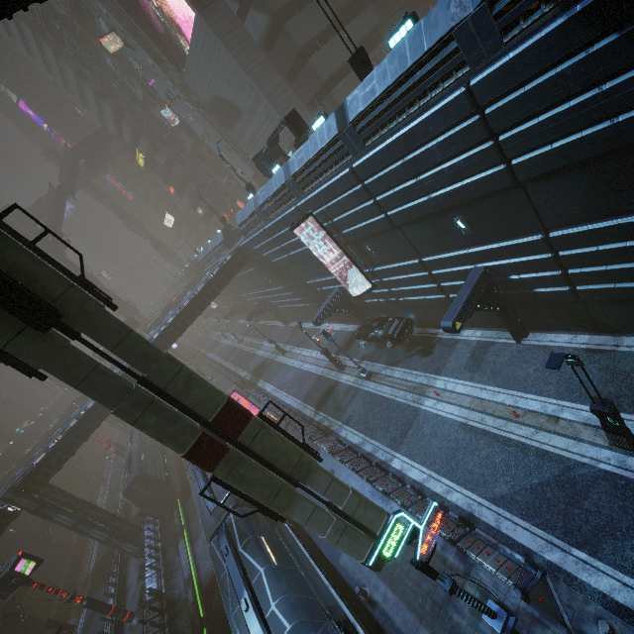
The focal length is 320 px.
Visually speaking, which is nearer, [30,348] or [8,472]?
[30,348]

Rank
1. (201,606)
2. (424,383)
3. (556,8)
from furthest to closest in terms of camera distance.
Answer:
(201,606), (424,383), (556,8)

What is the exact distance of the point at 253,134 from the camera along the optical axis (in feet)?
113

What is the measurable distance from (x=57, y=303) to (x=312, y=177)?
13.5 metres

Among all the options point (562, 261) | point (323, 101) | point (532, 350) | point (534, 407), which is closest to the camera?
point (562, 261)

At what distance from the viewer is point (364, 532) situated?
13766mm

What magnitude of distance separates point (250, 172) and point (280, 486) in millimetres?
42049

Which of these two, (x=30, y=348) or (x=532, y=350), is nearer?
(x=30, y=348)

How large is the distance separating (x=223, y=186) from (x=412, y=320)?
1669 inches

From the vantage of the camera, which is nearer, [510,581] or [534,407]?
[510,581]

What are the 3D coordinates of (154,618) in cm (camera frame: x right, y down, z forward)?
(-1058, 1958, 2058)

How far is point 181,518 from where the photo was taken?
2928cm

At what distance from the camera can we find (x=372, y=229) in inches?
679

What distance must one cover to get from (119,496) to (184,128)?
51922mm

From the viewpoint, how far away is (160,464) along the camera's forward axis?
33.9 m

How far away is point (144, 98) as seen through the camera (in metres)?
45.1

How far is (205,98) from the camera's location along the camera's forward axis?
3447 cm

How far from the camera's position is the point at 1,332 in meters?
7.70

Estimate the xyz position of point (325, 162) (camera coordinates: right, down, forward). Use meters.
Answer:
(0.43, -7.90, 16.25)

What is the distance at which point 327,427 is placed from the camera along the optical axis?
22.4 meters

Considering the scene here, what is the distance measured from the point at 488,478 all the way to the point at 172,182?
60.0 metres

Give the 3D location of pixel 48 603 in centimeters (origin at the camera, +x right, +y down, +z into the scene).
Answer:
(-2834, 3022, 3341)

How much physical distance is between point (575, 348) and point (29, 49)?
251ft
